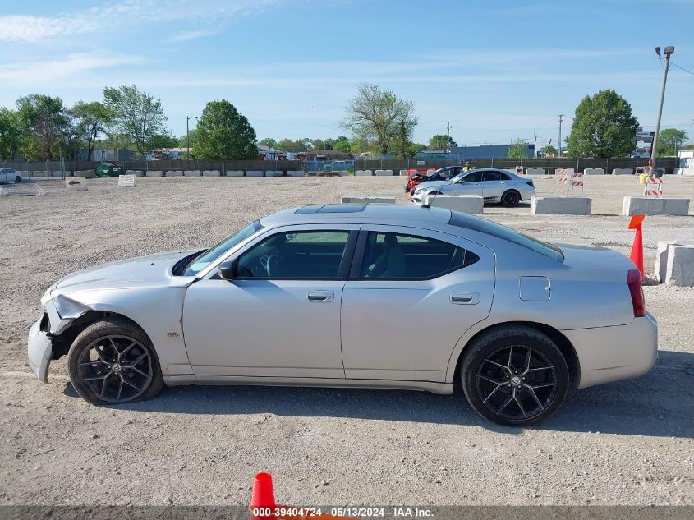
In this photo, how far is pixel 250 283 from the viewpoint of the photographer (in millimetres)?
4289

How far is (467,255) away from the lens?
4184 millimetres

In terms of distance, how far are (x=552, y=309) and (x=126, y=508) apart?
302 centimetres

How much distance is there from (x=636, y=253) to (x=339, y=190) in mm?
28929

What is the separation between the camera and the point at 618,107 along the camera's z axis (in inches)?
3078

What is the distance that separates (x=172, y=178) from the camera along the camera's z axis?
58438 mm

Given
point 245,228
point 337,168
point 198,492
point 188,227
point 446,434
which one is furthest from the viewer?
point 337,168

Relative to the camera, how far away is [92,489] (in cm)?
343

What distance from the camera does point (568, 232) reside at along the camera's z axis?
1368 cm

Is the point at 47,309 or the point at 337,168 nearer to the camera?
the point at 47,309

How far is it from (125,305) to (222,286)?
786 millimetres

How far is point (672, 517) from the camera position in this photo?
3057 millimetres

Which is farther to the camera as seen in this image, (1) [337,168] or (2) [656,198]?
(1) [337,168]

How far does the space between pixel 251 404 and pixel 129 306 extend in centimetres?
124

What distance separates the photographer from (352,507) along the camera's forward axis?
10.5 feet

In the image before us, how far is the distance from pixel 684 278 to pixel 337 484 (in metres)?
6.63

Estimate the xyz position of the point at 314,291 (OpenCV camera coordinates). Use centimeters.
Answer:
(-24, 23, 416)

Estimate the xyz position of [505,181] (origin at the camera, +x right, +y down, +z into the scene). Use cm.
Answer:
(595, -293, 2114)

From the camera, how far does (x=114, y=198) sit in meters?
29.3

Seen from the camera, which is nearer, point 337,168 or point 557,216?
point 557,216

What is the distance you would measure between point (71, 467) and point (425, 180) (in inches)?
956

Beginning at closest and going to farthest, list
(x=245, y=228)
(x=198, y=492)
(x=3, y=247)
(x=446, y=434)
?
1. (x=198, y=492)
2. (x=446, y=434)
3. (x=245, y=228)
4. (x=3, y=247)

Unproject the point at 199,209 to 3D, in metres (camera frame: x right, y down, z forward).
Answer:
(-5.77, -1.96, 21.97)
